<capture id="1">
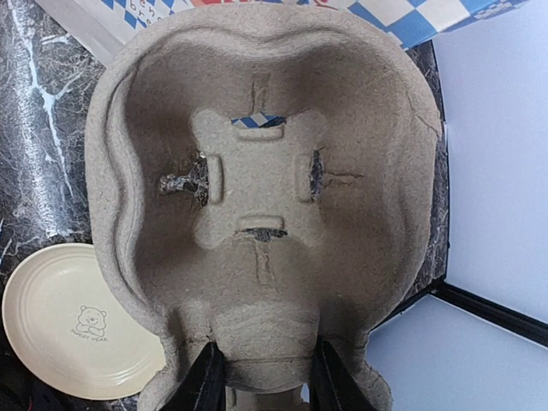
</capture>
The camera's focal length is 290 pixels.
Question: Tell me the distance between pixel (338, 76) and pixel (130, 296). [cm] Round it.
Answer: 10

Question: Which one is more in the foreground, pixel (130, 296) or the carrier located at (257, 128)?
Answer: pixel (130, 296)

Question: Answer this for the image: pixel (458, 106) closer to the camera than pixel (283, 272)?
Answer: No

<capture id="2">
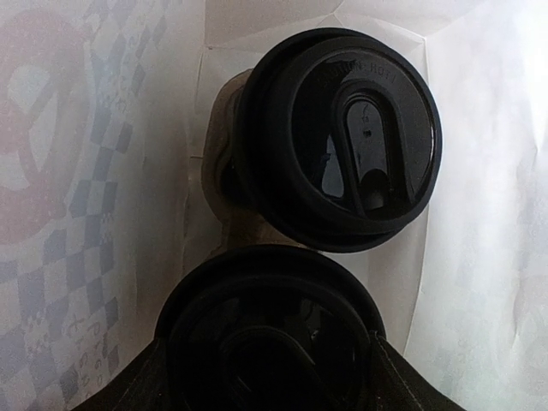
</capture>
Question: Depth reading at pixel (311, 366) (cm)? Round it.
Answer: 8

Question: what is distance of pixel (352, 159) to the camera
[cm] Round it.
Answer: 9

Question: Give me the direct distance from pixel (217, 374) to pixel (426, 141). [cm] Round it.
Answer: 11

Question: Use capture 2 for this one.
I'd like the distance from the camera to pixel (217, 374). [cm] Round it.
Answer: 8

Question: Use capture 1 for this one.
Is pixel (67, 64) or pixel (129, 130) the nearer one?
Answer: pixel (129, 130)

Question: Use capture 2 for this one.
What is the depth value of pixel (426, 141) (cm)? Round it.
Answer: 10

